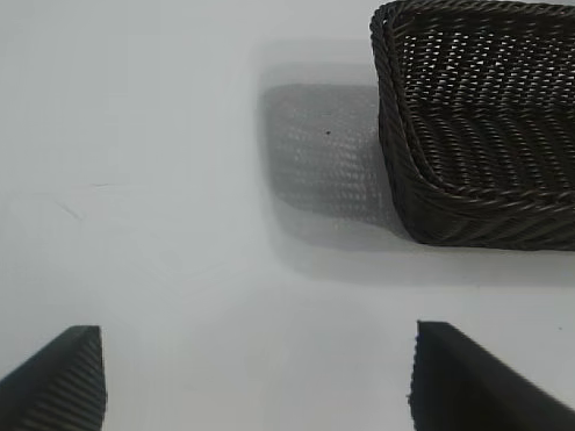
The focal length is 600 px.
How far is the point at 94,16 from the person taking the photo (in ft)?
1.865

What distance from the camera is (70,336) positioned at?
0.108 m

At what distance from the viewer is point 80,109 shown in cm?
49.1

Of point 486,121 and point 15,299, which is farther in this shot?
point 486,121

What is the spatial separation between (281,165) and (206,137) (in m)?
0.067

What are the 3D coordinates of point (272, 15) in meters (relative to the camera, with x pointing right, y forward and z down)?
(-0.015, 0.602, -0.199)

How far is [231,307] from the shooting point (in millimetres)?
395

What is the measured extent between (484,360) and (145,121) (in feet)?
1.406

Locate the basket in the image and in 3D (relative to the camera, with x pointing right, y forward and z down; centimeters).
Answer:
[396,148], at (6.9, 38.7, -4.3)

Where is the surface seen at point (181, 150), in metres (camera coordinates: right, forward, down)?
(-0.084, 0.477, -0.052)

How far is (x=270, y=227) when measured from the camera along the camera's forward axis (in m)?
0.440

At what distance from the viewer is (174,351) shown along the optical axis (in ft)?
1.215

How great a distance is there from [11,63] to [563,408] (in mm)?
533

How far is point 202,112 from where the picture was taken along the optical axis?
50.7 cm

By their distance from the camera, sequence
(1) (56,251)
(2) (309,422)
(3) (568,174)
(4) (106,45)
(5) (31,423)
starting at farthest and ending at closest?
1. (4) (106,45)
2. (3) (568,174)
3. (1) (56,251)
4. (2) (309,422)
5. (5) (31,423)

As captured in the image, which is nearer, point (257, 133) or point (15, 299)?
point (15, 299)

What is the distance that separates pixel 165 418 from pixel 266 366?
0.068m

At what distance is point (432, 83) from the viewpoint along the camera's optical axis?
500mm
